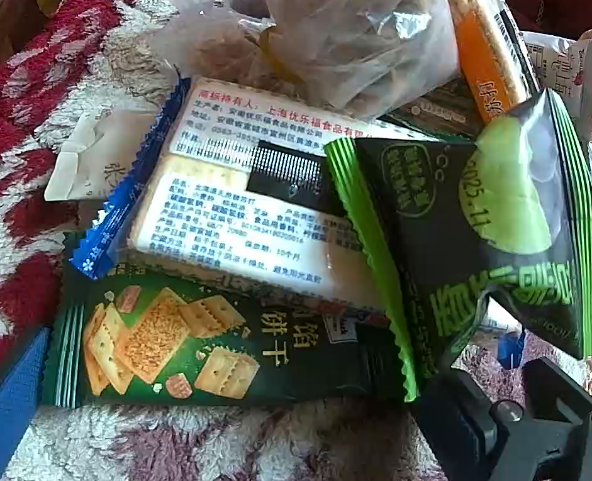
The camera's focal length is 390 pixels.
The green cracker packet located at (x=201, y=344) lies at a distance from the blue-edged cracker pack located at (x=226, y=193) of about 0.037 meters.
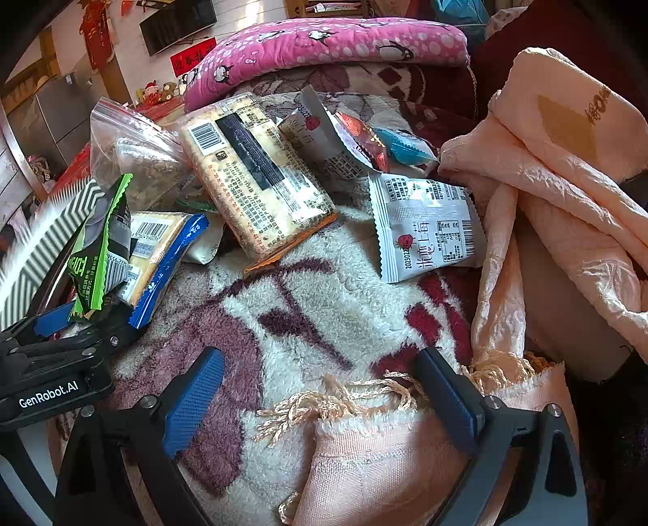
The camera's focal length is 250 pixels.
The white strawberry sachet located at (x=425, y=230) lies at a distance from the spot at pixel (x=184, y=456) of about 0.169 meters.
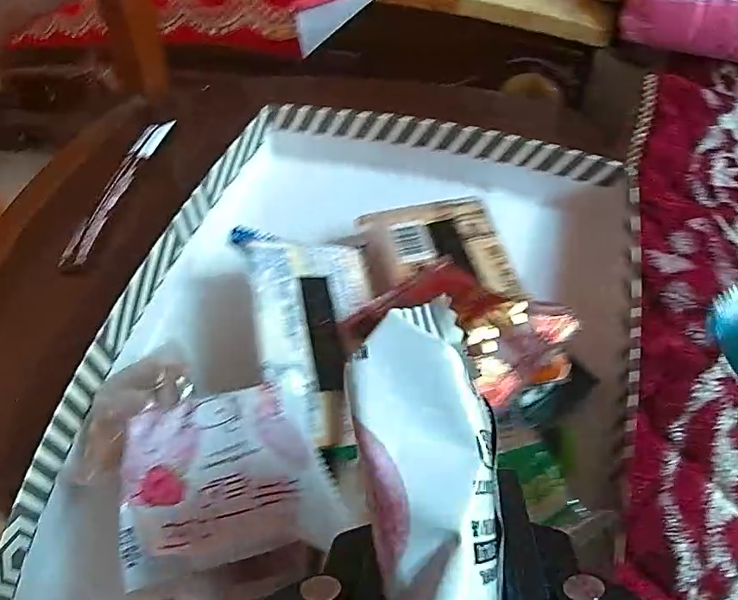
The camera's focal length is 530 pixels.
The spot at pixel (x=413, y=432) lies at a distance from the spot at pixel (x=627, y=87) of about 0.566 meters.
